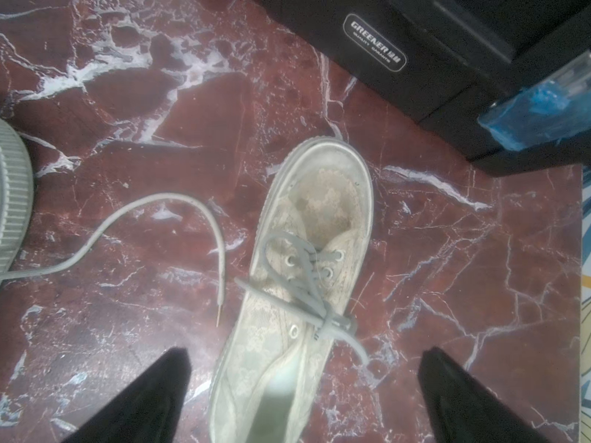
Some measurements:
Relative to the jaws, the side-to-side position of the marble @ [150, 96] is 144 mm to the left.
Aligning the claw with the label @ [359, 31] in the gripper's frame takes 45 mm to the right and 125 mm up.
From the viewpoint of this photo, the shoe @ [313, 237] is 195 mm away.
For the jaws to point directly at the marble @ [150, 96], the camera frame direction is up.
The fingertips would come level with the label @ [359, 31] after a forward move of 186 mm.
The side offset from the fingertips to the shoe @ [313, 237] works out to 6 mm to the right.
